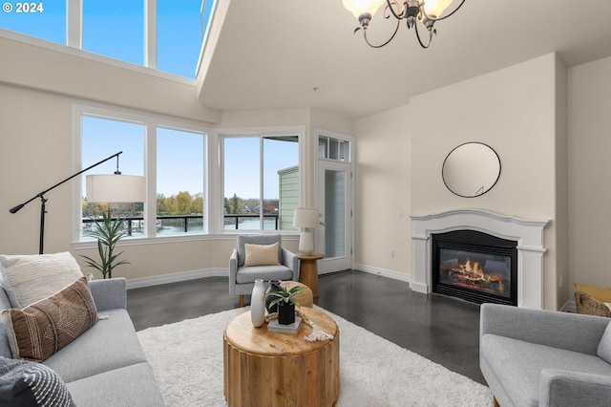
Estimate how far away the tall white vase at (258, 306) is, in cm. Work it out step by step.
Endpoints: (258, 278), (258, 327)
True span ≈ 31.9 cm
Span in the image = 327 - 278 = 49 px
Focal length ≈ 300 px
Depth = focal length * true span / span in the image = 300 * 31.9 / 49 = 195.3 cm
